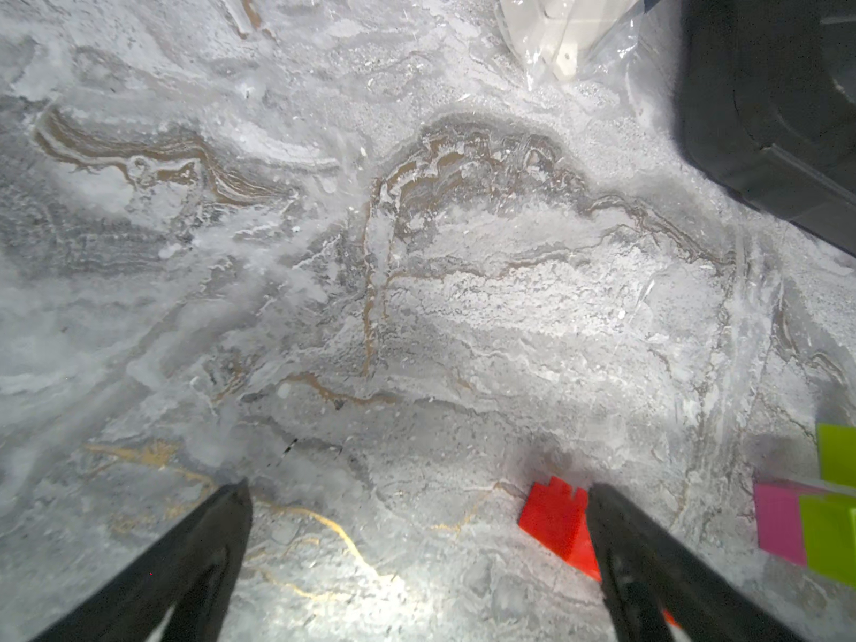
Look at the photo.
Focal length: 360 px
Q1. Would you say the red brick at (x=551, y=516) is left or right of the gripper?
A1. Right.

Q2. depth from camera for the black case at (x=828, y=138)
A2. 16.6 cm.

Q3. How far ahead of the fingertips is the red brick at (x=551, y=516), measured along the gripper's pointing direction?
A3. 2.9 cm.

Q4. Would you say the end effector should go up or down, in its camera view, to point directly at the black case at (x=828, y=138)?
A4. Up.

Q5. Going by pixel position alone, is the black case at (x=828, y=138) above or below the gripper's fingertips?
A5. Above.

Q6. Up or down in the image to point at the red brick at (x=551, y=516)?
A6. Down.

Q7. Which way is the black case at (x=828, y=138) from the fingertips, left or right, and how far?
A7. Right: 19.1 cm.

